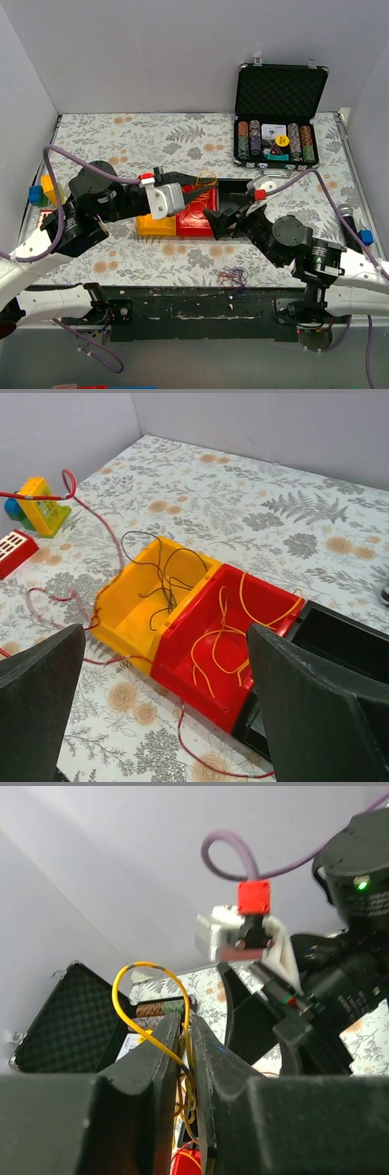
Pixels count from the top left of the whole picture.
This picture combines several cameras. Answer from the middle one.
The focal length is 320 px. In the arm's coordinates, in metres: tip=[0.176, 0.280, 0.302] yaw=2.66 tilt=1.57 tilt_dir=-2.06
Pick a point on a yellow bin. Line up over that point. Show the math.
Yellow bin: pixel (115, 616)
Going straight down, the gripper lands at: (211, 765)
Error right in the picture ≈ -0.126 m
Error up in the picture ≈ 0.205 m
Picture right, in the arm's axes = (cos(yaw), sin(yaw)) = (cos(2.66), sin(2.66)) = (-0.886, 0.463)
Picture up, in the arm's axes = (-sin(yaw), cos(yaw)) = (-0.463, -0.886)
Move = error right × picture right + error up × picture up = -0.126 × (-0.886, 0.463) + 0.205 × (-0.463, -0.886) = (0.017, -0.240) m
Target = tip + move = (0.176, 0.280) + (0.017, -0.240) = (0.193, 0.040) m
Distance to move = √(0.017² + (-0.240)²) = 0.241 m
Lined up before the move (within 0.02 m)? 0.241 ≥ 0.02, so no
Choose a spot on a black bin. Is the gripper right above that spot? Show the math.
Black bin: pixel (350, 636)
Going straight down, the gripper lands at: (211, 765)
Error right in the picture ≈ 0.178 m
Error up in the picture ≈ 0.115 m
Picture right, in the arm's axes = (cos(yaw), sin(yaw)) = (cos(2.66), sin(2.66)) = (-0.886, 0.463)
Picture up, in the arm's axes = (-sin(yaw), cos(yaw)) = (-0.463, -0.886)
Move = error right × picture right + error up × picture up = 0.178 × (-0.886, 0.463) + 0.115 × (-0.463, -0.886) = (-0.211, -0.019) m
Target = tip + move = (0.176, 0.280) + (-0.211, -0.019) = (-0.035, 0.261) m
Distance to move = √((-0.211)² + (-0.019)²) = 0.212 m
Lined up (within 0.02 m)? 0.212 ≥ 0.02, so no
